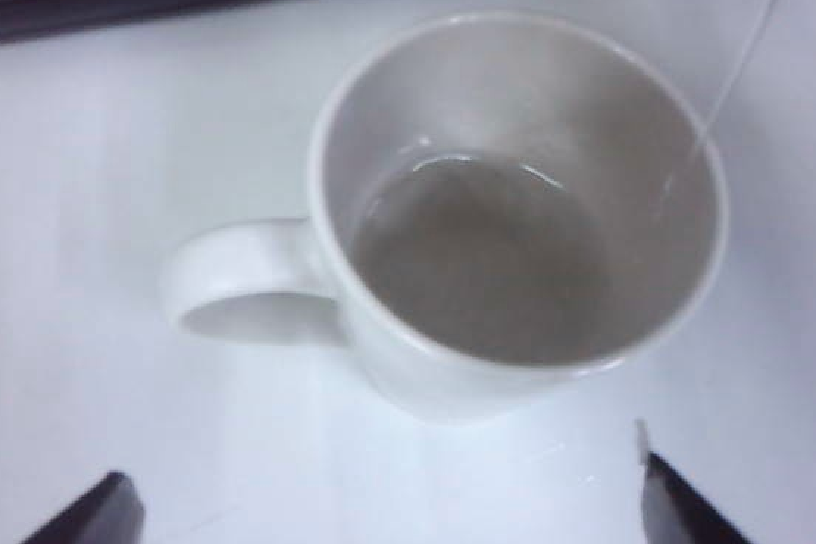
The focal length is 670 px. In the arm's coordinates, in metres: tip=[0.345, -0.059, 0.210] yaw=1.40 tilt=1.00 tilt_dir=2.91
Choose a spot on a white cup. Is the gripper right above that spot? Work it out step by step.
White cup: pixel (518, 208)
Spot straight below the gripper: (374, 537)
Offset right in the image ~ 0.037 m
Offset up in the image ~ 0.091 m
Image right, in the arm's axes = (cos(yaw), sin(yaw)) = (cos(1.40), sin(1.40)) = (0.170, 0.985)
Image up, in the arm's axes = (-sin(yaw), cos(yaw)) = (-0.985, 0.170)
Move = offset right * image right + offset up * image up = 0.037 * (0.170, 0.985) + 0.091 * (-0.985, 0.170) = (-0.083, 0.052) m
Goal = tip + move = (0.345, -0.059) + (-0.083, 0.052) = (0.262, -0.007) m
Length of the move = sqrt((-0.083)**2 + 0.052**2) = 0.098 m
Lined up (within 0.02 m)? 0.098 >= 0.02, so no
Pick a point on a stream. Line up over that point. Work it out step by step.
Stream: pixel (744, 53)
Spot straight below the gripper: (374, 537)
Offset right in the image ~ 0.156 m
Offset up in the image ~ 0.207 m
Image right, in the arm's axes = (cos(yaw), sin(yaw)) = (cos(1.40), sin(1.40)) = (0.170, 0.985)
Image up, in the arm's axes = (-sin(yaw), cos(yaw)) = (-0.985, 0.170)
Move = offset right * image right + offset up * image up = 0.156 * (0.170, 0.985) + 0.207 * (-0.985, 0.170) = (-0.177, 0.189) m
Goal = tip + move = (0.345, -0.059) + (-0.177, 0.189) = (0.168, 0.130) m
Length of the move = sqrt((-0.177)**2 + 0.189**2) = 0.259 m
Lined up before the move (within 0.02 m)? 0.259 >= 0.02, so no
